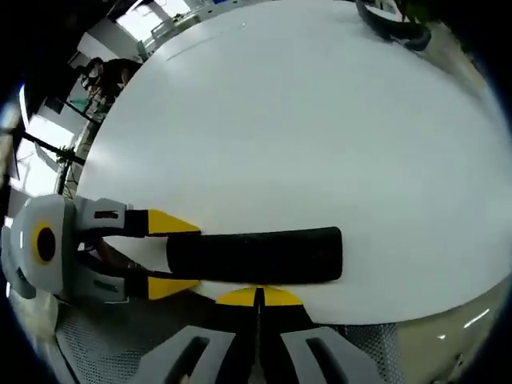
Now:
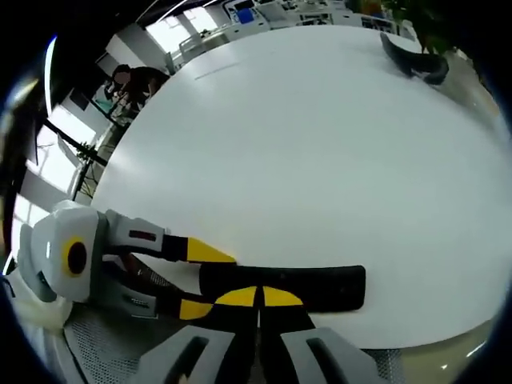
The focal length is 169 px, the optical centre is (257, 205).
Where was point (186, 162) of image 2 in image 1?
[158, 143]
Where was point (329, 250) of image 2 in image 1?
[300, 216]
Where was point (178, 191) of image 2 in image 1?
[150, 173]
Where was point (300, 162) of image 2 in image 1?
[267, 130]
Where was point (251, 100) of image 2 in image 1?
[221, 77]
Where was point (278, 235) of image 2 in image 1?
[247, 204]
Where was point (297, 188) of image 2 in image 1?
[264, 156]
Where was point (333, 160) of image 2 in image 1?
[301, 127]
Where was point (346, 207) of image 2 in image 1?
[315, 172]
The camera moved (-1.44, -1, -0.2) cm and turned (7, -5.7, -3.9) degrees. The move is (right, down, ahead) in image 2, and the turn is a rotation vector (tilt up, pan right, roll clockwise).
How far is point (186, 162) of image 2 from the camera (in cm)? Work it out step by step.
Same point in image 1: (158, 143)
Lens distortion: too large to triangulate
Depth ≈ 25.4 cm
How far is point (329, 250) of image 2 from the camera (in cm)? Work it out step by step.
Same point in image 1: (300, 216)
Lens distortion: too large to triangulate
Depth ≈ 13.5 cm
